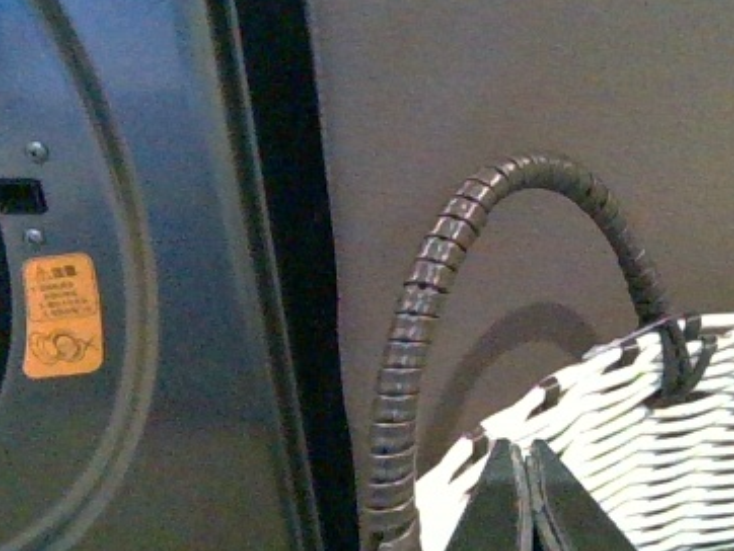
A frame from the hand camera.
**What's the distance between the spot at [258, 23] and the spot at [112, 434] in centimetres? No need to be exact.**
20 centimeters

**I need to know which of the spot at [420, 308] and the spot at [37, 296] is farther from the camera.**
the spot at [37, 296]

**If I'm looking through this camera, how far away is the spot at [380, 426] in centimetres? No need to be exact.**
20 centimeters

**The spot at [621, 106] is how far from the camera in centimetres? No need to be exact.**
30 centimeters

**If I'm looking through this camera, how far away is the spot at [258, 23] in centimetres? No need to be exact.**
31 centimeters

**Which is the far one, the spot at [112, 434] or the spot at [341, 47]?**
the spot at [112, 434]

